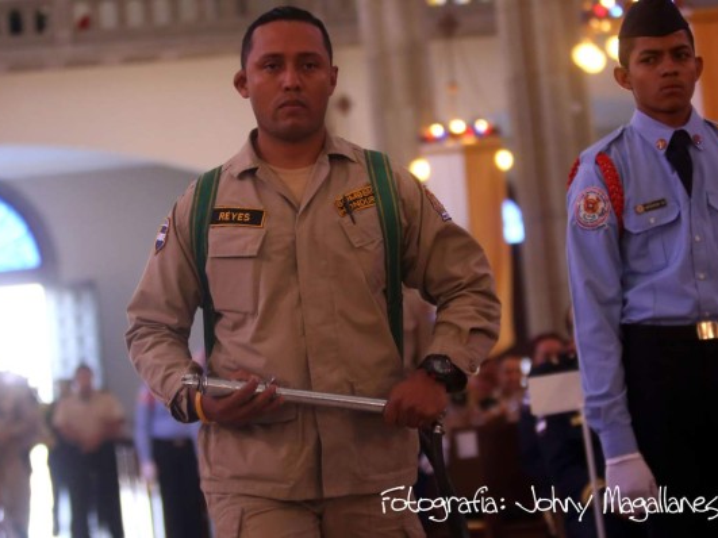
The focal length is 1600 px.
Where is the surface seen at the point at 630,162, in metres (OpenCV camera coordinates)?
(0.65, -0.25, 3.82)

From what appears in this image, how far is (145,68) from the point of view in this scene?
20755 mm

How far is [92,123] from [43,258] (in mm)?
5055

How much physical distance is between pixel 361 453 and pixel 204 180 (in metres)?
0.74

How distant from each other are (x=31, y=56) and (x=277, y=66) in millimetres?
17613

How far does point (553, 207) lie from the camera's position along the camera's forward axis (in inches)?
647

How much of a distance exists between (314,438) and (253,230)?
1.56ft

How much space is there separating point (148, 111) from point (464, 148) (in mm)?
7319

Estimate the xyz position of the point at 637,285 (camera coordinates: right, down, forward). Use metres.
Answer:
(0.65, 0.04, 3.73)

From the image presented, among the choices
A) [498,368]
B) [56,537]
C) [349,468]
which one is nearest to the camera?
[349,468]

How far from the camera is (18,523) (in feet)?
47.9

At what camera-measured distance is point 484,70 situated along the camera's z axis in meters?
20.2

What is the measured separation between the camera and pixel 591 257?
3732 millimetres

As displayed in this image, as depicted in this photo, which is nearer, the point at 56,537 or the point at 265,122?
the point at 265,122

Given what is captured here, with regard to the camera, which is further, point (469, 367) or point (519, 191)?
point (519, 191)

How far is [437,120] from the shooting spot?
16946mm

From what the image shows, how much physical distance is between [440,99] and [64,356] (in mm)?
8353

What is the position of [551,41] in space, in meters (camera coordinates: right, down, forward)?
(1.98, -2.35, 16.57)

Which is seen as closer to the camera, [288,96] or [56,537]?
[288,96]

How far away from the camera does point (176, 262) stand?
3.61m

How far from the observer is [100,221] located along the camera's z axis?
25.4m

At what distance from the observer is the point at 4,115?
2072cm

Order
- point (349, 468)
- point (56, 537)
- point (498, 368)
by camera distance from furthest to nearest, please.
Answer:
point (56, 537) → point (498, 368) → point (349, 468)
